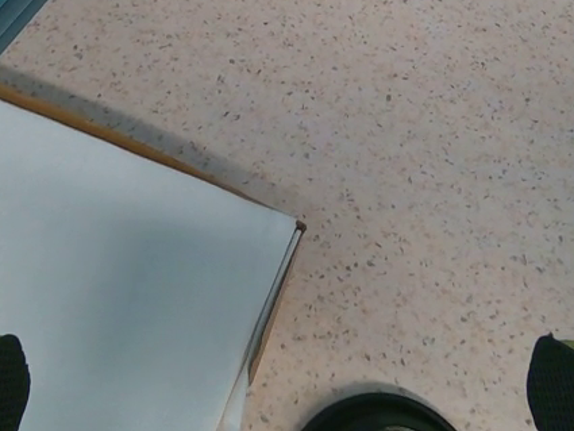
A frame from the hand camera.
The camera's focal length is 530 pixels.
**Question:** How far is the point at <259, 393> from where the picture was taken? Give it in cm. A rough figure will do. Tell me briefly.
**Answer:** Somewhere near 24 cm.

**Question:** How far is the point at <41, 354> from where the picture was taken? Give it in cm. A rough figure will do. Tell me briefly.
**Answer:** Somewhere near 18 cm.

**Question:** How far is the point at <65, 10> from where the picture was taken? Give it in cm. A rough figure will do. Tell me briefly.
**Answer:** Somewhere near 31 cm.

**Question:** How far is the point at <528, 257> from where the picture was taken? Give it in cm. A rough figure will do. Tell me briefly.
**Answer:** Somewhere near 29 cm.

**Question:** How far is the point at <559, 368> from where the picture was taken? Give it in cm. A rough figure will do. Tell me briefly.
**Answer:** Somewhere near 9 cm.

**Question:** How far is the point at <100, 270> from where the picture was taken? Give it in cm. A rough figure will do. Tell me briefly.
**Answer:** Somewhere near 19 cm.

